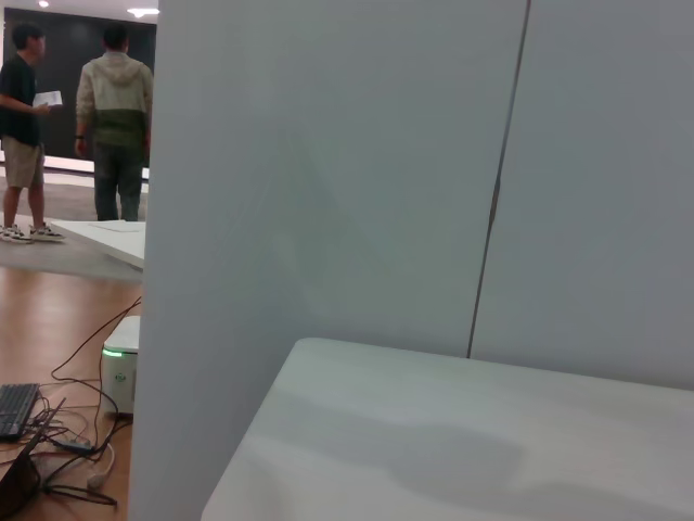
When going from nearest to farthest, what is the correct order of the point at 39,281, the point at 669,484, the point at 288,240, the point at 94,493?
the point at 669,484
the point at 288,240
the point at 94,493
the point at 39,281

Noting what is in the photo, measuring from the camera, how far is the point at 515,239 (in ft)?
2.393

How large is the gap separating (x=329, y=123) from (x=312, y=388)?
290 millimetres

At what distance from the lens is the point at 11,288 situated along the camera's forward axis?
10.972 ft

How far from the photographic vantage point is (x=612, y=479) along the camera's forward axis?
520 millimetres

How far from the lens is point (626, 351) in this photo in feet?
2.469

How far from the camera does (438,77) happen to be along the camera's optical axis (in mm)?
696

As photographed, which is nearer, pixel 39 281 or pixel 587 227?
pixel 587 227

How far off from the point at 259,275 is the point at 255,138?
0.510 ft

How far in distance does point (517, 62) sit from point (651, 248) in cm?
24.9

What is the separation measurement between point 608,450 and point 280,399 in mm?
286

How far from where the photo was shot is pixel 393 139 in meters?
0.714

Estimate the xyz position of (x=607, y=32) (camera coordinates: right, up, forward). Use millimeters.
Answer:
(258, 235, 677)

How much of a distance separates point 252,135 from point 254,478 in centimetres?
40.2

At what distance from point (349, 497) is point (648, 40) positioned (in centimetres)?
54.3

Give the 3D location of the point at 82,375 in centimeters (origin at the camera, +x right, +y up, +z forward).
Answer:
(-101.5, -42.1, 247.7)

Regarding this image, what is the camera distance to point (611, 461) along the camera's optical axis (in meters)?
0.551

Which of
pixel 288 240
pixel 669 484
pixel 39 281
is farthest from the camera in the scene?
pixel 39 281

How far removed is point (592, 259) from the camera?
730 mm

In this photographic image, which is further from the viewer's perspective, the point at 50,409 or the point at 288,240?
the point at 50,409

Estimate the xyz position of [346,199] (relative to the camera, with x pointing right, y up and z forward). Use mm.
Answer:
(-9, 71, 732)

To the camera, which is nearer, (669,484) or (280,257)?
(669,484)

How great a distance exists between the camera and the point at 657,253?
0.724 metres
